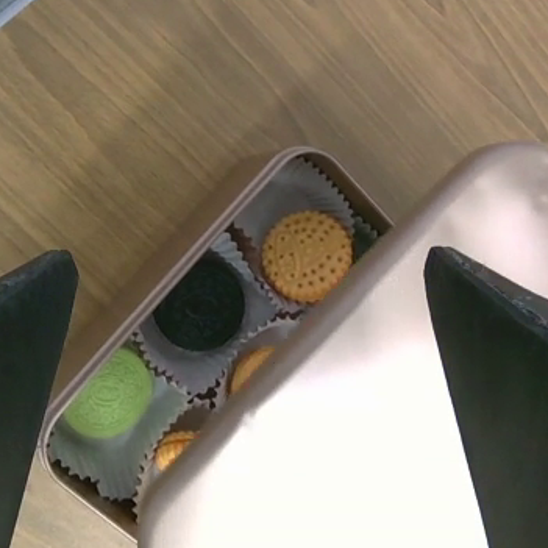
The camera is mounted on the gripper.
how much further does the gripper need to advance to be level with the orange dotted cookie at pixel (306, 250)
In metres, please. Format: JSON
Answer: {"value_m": 0.097}
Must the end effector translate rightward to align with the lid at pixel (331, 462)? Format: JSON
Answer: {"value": true}
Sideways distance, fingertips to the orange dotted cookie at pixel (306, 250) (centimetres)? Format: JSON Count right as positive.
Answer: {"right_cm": 2.9}
